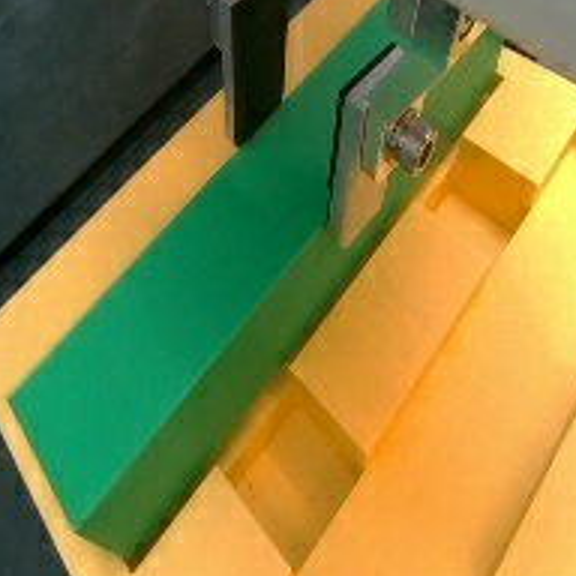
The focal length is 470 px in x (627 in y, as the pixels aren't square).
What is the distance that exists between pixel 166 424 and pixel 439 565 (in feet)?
0.278

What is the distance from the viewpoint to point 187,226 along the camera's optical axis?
137mm

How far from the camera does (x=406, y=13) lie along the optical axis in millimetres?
101

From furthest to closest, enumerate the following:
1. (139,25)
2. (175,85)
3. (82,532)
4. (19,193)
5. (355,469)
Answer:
(175,85) > (139,25) > (19,193) > (355,469) > (82,532)

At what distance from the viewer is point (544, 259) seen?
176 millimetres

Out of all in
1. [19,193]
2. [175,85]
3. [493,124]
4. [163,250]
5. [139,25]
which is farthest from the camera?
[175,85]

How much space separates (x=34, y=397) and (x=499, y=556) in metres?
0.132

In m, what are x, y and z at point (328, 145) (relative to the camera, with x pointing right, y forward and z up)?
(0.013, 0.147, 0.034)

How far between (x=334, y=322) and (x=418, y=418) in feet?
0.118

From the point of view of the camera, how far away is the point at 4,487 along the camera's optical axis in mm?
207

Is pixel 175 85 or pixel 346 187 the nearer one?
pixel 346 187

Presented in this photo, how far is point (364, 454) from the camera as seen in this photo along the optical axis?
0.479 ft

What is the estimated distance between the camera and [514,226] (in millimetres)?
194

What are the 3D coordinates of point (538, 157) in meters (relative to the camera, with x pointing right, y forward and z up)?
(0.097, 0.183, 0.038)

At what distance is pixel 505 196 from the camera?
0.191m

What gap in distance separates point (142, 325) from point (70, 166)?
0.594 feet

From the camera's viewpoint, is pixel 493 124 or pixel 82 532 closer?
pixel 82 532

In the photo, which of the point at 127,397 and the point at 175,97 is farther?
the point at 175,97

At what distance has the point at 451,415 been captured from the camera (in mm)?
156

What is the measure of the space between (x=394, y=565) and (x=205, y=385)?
69 millimetres

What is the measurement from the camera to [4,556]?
195mm

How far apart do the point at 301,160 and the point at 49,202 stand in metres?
0.187

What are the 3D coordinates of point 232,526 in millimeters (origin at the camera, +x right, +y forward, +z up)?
(-16, 140, -52)
